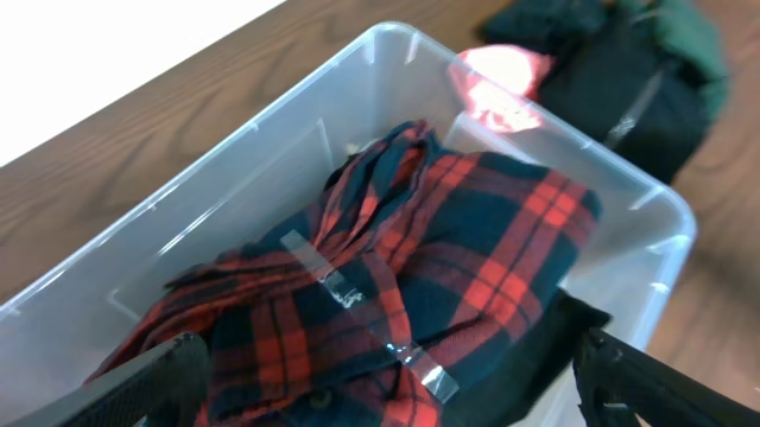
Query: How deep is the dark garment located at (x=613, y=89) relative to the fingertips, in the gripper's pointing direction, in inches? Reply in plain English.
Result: Projected onto the approach axis, the distance from the fingertips to the dark garment located at (x=613, y=89) comes to 13.1 inches.
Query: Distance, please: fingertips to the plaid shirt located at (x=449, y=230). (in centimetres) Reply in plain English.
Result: The separation between the fingertips and the plaid shirt located at (x=449, y=230) measures 15.8 centimetres.
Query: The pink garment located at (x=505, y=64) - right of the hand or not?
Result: Yes.
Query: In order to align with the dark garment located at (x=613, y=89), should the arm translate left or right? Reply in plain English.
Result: The dark garment located at (x=613, y=89) lies to the gripper's right.
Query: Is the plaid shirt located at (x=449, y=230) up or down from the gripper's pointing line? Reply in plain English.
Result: In gripper coordinates, the vertical direction toward the plaid shirt located at (x=449, y=230) is down.
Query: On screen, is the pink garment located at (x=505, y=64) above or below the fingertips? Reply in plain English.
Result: In the photo, the pink garment located at (x=505, y=64) is above the fingertips.
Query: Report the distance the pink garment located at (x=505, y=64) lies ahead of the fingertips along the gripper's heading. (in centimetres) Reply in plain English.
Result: Along the gripper's pointing direction, the pink garment located at (x=505, y=64) lies ahead of the fingertips by 42.0 centimetres.
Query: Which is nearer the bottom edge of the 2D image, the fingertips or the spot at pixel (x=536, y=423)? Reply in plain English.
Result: The spot at pixel (x=536, y=423) is nearer the bottom of the 2D image than the fingertips.
